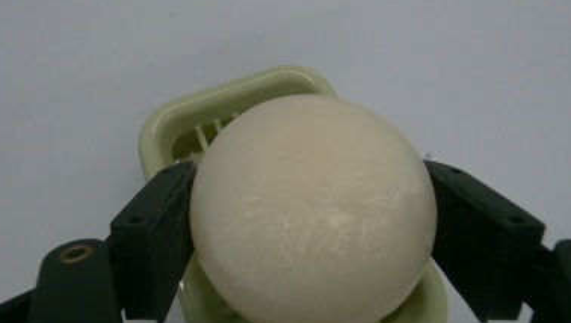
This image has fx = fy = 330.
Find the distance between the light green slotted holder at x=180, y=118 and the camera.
Close to 0.134 metres.
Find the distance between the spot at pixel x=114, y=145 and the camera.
Close to 0.159 metres.
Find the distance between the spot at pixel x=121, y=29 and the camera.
Close to 0.188 metres.
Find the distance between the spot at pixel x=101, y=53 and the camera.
Close to 0.181 metres.
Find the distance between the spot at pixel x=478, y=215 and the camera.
Close to 0.074 metres.
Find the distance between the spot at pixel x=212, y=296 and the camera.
Close to 0.104 metres.
